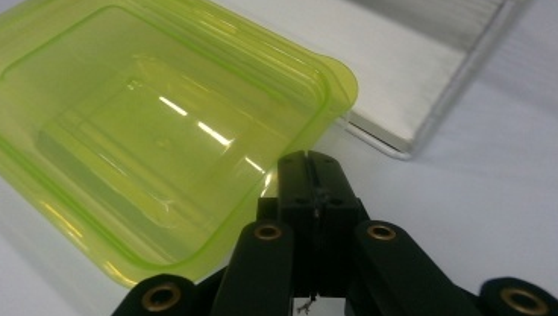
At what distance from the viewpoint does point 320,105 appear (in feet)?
0.580

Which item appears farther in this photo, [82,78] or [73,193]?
[82,78]

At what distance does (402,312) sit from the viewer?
0.170 ft

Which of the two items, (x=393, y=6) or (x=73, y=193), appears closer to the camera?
(x=73, y=193)

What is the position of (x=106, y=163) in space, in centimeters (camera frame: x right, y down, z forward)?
(-8.8, 0.3, 16.6)

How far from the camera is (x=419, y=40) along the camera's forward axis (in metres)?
0.198

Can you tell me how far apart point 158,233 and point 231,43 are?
0.117 meters

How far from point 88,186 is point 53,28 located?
0.403 ft

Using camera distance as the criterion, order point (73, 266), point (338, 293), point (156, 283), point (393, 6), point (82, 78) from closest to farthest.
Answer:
point (156, 283), point (338, 293), point (73, 266), point (82, 78), point (393, 6)

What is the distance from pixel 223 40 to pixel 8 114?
0.419 feet

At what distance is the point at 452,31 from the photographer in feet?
0.666

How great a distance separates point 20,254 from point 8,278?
0.034 ft

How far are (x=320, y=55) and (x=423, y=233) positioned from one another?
0.355 feet

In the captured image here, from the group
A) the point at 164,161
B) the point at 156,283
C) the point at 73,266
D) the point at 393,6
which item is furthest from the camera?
the point at 393,6

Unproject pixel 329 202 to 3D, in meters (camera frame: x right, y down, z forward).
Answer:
(0.012, 0.011, 0.081)

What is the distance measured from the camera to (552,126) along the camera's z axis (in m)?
0.184

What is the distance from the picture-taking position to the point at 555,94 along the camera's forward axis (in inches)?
7.72

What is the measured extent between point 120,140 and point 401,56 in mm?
163

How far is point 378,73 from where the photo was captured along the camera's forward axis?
0.605 ft

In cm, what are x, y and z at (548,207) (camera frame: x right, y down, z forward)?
(13.0, 2.4, 16.0)

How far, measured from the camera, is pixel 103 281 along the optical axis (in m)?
0.134

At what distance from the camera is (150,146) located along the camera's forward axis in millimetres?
172

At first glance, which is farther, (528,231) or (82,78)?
(82,78)
